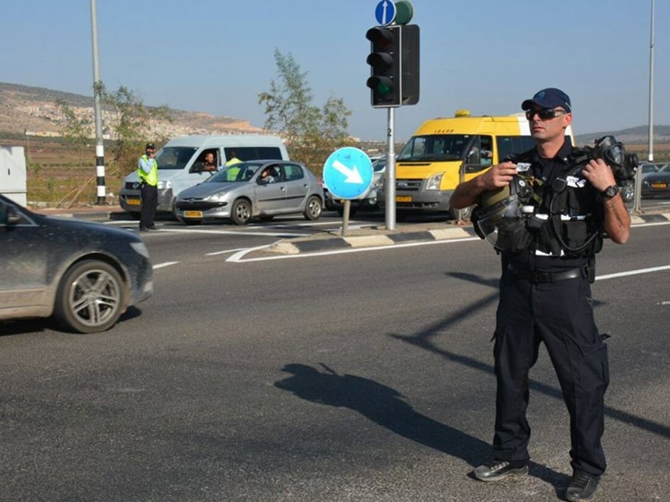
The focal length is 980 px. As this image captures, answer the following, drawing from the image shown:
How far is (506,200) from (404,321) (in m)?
4.85

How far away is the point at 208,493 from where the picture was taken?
178 inches

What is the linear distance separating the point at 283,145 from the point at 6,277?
58.1 ft

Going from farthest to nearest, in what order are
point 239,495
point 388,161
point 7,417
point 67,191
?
point 67,191 > point 388,161 > point 7,417 > point 239,495

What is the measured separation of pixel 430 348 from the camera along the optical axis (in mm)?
7861

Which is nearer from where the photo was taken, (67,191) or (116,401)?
(116,401)

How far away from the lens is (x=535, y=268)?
14.3 feet

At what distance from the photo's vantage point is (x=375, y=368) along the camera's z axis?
7128 mm

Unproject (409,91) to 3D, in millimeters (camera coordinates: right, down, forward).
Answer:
(1172, -2525, 15513)

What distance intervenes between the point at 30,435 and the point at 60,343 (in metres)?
2.67

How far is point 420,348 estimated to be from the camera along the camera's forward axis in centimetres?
785

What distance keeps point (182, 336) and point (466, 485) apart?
407 cm

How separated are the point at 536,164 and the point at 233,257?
31.2 feet

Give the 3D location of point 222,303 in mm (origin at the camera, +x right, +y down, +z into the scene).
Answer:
(-1136, 533, 9956)

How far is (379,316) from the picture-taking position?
9304 mm

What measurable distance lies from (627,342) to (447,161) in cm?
1323

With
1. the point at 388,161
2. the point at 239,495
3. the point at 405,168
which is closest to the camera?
the point at 239,495

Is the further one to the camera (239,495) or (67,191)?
(67,191)

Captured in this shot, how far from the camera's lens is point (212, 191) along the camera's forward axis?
799 inches

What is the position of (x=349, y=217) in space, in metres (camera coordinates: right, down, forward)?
(0.36, -0.83, 24.17)

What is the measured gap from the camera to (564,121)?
4.40m

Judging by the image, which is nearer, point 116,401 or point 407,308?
point 116,401

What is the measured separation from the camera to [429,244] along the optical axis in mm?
15816
